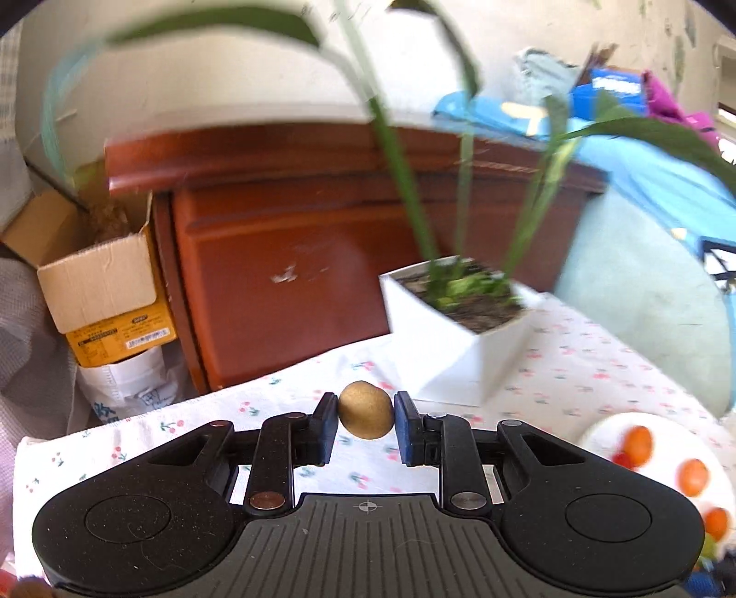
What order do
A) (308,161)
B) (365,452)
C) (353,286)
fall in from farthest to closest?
(353,286) → (365,452) → (308,161)

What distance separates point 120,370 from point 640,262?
62.3cm

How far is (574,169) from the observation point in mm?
282

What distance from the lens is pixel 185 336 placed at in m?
0.21

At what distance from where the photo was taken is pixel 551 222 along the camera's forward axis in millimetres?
334

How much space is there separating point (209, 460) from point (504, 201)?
11.44 inches

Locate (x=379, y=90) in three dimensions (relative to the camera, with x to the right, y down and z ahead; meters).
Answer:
(0.019, -0.425, 0.540)

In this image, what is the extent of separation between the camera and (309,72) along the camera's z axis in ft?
1.54

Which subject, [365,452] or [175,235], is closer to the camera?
[175,235]

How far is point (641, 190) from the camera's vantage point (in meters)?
0.30

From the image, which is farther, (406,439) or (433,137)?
(433,137)

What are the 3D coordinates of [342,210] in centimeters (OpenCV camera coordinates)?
(-1.6, -6.6, 20.2)

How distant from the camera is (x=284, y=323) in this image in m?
0.23

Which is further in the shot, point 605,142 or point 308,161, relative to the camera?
point 605,142

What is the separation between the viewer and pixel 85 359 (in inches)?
11.03

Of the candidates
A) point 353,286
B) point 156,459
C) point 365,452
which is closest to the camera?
point 156,459

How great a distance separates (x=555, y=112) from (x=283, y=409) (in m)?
0.32

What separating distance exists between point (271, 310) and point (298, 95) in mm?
460

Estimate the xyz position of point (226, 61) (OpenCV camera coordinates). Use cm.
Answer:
(-22.7, -40.5, 39.5)

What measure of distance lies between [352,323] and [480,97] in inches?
19.51

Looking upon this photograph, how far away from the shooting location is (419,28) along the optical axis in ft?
1.58

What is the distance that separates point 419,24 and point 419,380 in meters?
0.66

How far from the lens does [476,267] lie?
0.25 m
